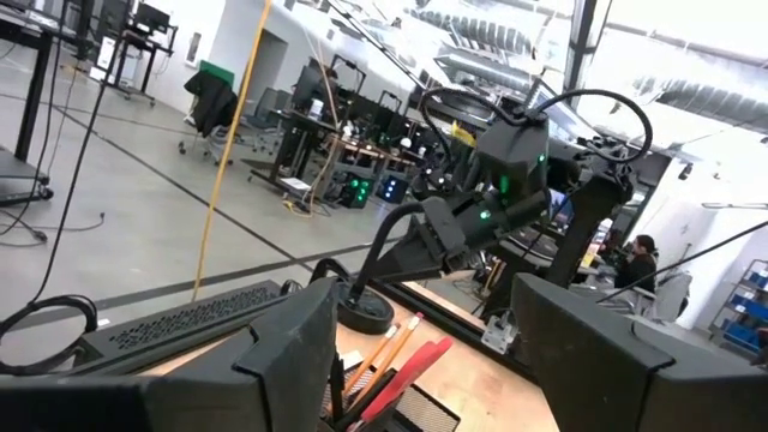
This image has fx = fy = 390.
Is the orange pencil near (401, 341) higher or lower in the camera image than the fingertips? lower
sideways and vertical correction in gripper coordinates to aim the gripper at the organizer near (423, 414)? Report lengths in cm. right: 3 and down: 32
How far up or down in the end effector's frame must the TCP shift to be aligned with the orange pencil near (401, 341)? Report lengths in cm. down: 19
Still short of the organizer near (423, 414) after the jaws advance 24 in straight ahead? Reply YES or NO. NO
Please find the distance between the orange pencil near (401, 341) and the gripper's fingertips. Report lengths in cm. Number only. 30
